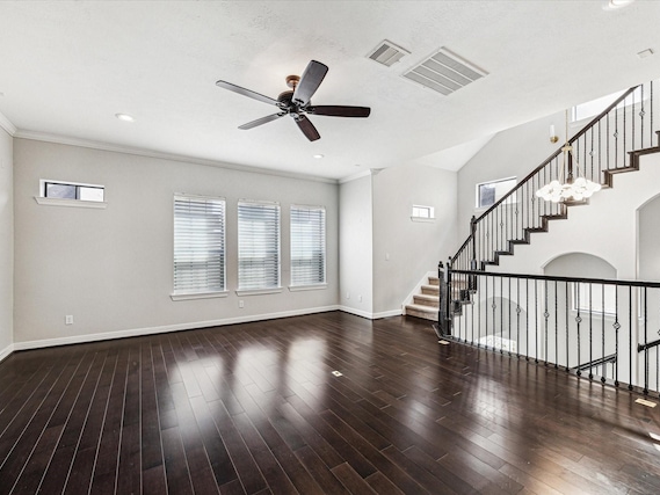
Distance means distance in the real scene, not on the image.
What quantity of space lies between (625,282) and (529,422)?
67.0 inches

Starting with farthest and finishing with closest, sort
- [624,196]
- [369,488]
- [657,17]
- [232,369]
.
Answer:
[624,196], [232,369], [657,17], [369,488]

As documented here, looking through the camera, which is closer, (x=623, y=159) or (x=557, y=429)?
(x=557, y=429)

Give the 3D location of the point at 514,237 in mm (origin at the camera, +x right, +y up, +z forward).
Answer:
(3921, 223, 6573)

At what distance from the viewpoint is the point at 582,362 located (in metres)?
6.74

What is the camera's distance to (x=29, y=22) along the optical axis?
208cm

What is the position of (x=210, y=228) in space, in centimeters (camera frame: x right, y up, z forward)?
(-220, 34, 551)

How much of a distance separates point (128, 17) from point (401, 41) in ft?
6.40

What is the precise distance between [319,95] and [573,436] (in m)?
3.60

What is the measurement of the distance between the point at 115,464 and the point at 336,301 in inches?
210

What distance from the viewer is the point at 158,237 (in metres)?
5.02

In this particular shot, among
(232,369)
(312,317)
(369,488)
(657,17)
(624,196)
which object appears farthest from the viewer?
(312,317)

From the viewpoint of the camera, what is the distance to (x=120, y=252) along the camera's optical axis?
4.70 meters

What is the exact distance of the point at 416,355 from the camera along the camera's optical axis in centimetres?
406

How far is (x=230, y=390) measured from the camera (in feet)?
9.89

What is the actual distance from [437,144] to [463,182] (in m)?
3.78

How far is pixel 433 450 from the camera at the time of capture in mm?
2115

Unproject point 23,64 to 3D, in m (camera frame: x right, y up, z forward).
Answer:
(-2.67, 1.60, 2.58)

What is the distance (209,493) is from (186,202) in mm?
4591

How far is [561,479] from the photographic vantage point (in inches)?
72.6

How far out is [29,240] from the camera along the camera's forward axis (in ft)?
13.4

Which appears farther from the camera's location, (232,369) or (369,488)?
(232,369)

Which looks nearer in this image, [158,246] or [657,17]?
[657,17]
